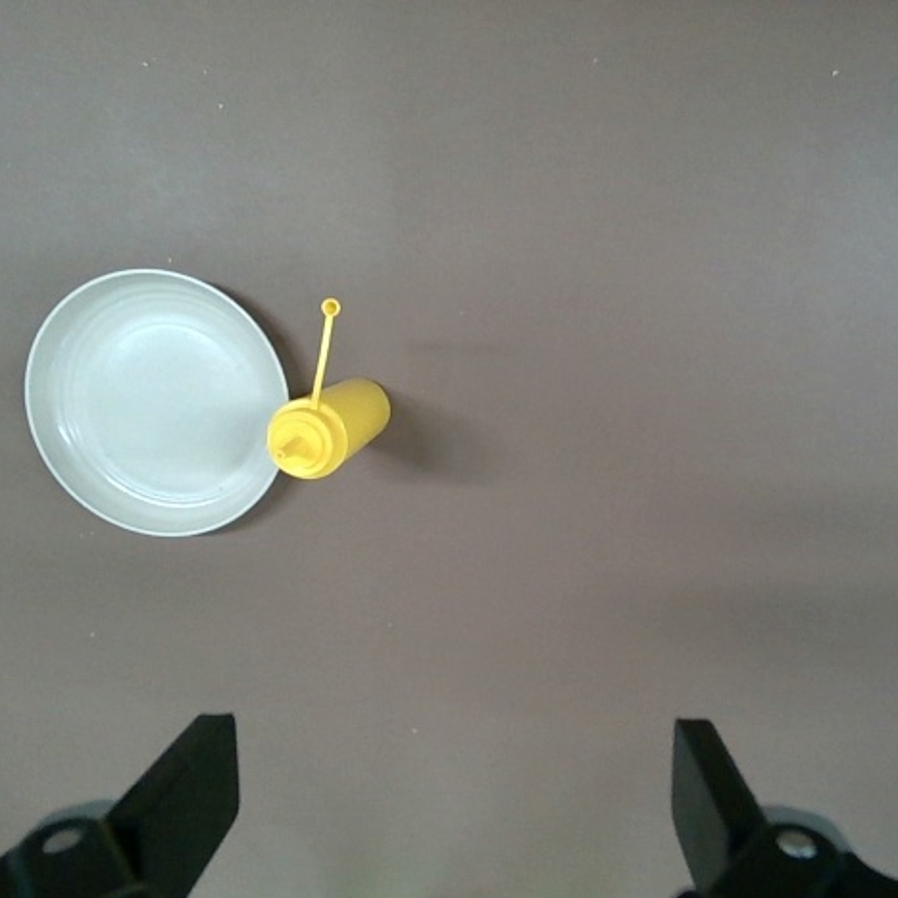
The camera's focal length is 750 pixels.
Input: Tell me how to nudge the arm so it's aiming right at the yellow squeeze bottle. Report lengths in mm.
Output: left by 91 millimeters, up by 51 millimeters
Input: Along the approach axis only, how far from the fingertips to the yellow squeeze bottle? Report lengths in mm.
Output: approx. 261 millimeters
